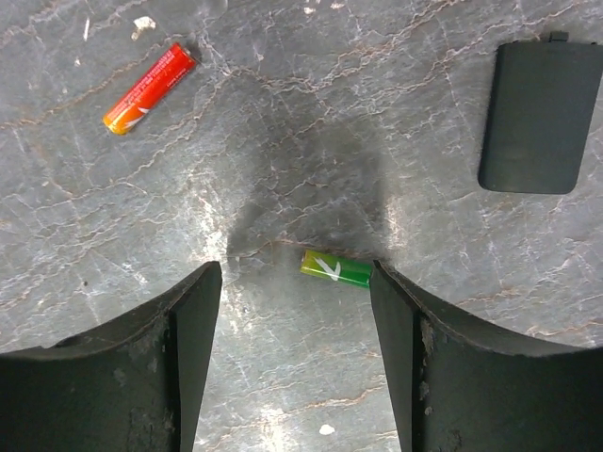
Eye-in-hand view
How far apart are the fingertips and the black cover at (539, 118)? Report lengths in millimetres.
113

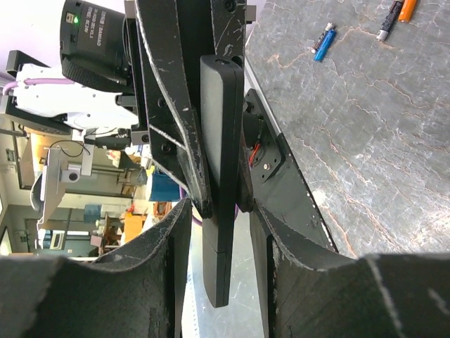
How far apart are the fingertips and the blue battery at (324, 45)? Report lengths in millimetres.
326

